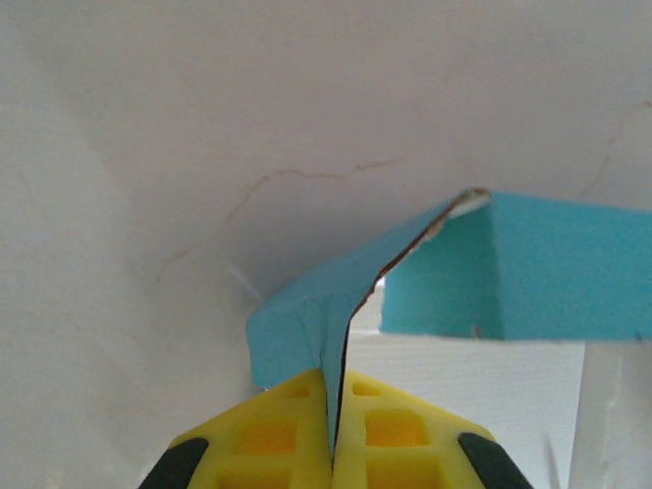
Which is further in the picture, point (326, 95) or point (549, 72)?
point (549, 72)

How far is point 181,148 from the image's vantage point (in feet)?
0.54

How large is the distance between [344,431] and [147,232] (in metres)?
0.13

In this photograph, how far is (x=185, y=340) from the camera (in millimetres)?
172

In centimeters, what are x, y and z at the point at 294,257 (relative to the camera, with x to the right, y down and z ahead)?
(-1.5, 0.6, 18.6)

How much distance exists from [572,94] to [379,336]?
183 mm

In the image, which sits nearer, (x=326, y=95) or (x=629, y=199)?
(x=326, y=95)

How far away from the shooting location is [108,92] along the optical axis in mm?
154

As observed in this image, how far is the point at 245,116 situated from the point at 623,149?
24.0 centimetres

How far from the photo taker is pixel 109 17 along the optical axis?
0.15 meters

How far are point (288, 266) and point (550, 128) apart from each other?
173 mm

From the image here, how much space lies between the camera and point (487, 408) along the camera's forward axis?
0.767 ft

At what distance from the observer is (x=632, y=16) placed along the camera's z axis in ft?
0.81

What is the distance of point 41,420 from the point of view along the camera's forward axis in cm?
15.6

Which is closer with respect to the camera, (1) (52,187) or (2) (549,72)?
(1) (52,187)

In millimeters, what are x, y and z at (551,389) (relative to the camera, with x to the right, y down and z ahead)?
(142, 92, 251)

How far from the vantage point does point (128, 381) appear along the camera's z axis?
166 mm
